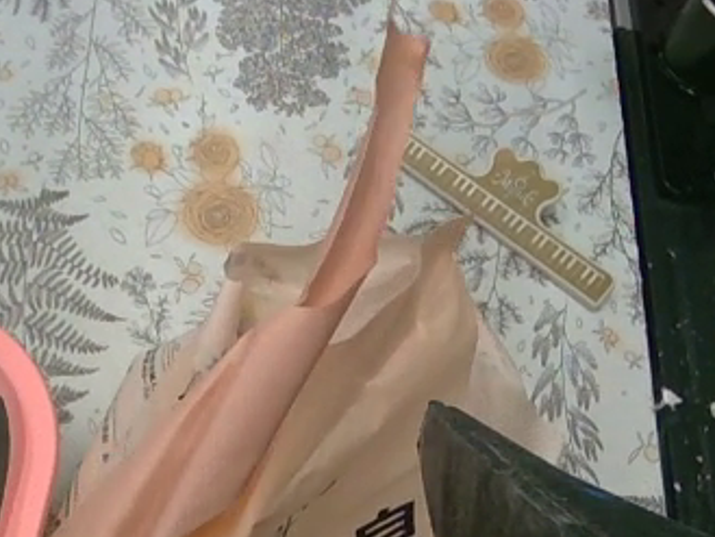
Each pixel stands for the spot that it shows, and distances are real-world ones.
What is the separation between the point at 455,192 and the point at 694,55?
0.170 meters

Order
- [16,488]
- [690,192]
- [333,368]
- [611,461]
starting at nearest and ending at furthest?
[333,368] < [16,488] < [611,461] < [690,192]

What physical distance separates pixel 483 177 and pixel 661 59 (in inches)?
6.21

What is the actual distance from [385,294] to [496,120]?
1.264ft

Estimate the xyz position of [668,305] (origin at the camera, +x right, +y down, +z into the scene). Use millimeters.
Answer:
(167, 21, 495)

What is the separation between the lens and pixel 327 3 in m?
0.563

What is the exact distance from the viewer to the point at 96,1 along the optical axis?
535mm

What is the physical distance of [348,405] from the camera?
16.0 cm

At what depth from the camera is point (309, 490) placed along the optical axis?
6.19 inches

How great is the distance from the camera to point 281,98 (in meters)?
0.519

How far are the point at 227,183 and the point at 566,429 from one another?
223 mm

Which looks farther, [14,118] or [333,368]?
[14,118]

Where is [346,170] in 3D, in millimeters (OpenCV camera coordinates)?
(-7, -56, 500)

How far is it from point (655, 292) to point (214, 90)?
0.908 feet

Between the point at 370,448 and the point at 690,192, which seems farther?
the point at 690,192

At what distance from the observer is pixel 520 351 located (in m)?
0.461

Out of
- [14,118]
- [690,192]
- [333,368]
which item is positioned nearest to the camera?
[333,368]

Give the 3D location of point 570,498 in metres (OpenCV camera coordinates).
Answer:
(0.024, 0.027, 0.102)

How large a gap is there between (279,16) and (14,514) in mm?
366

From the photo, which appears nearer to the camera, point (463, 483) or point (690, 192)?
point (463, 483)

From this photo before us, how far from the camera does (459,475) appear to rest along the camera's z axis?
0.433 feet

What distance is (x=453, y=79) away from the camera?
0.548m

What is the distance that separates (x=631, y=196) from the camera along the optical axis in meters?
0.525
